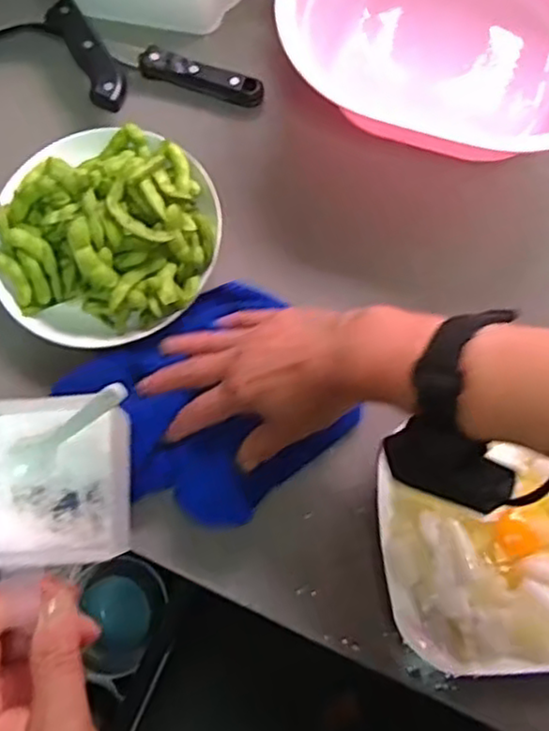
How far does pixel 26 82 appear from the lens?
0.58 meters

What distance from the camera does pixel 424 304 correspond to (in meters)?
0.54

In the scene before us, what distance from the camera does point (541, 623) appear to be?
0.45 metres

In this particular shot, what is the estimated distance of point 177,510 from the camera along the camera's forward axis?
1.610ft

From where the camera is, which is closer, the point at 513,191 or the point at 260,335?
the point at 260,335

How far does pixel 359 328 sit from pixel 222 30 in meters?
0.35

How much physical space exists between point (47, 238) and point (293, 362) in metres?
0.22

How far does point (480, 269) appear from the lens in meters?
0.53

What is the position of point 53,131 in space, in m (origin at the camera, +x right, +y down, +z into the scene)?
(-0.199, -0.210, 0.594)

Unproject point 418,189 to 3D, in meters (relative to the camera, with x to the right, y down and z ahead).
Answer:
(0.116, -0.142, 0.538)

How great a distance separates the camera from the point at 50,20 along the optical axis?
55.7cm

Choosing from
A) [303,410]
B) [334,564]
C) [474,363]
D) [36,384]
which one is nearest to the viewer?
[474,363]

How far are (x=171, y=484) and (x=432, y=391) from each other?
206mm

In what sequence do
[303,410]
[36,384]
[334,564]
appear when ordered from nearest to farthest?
[303,410] → [334,564] → [36,384]

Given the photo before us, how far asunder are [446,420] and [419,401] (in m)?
0.02

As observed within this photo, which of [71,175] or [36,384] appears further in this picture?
[36,384]

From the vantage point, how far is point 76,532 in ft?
1.31

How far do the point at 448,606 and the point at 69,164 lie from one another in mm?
420

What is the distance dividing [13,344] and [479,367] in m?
0.37

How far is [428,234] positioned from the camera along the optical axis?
0.54m

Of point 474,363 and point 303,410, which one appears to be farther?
point 303,410

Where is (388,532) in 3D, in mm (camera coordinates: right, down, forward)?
(75, 106, 472)

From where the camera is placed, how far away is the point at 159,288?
1.605 ft
